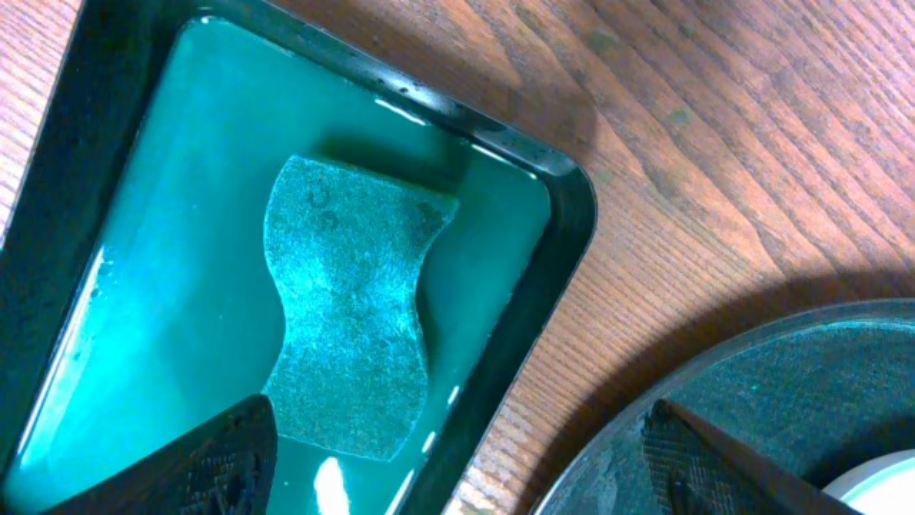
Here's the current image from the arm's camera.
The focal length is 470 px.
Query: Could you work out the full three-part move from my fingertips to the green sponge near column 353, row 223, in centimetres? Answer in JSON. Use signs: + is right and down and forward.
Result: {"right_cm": -3.9, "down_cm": -0.6, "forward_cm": 9.3}
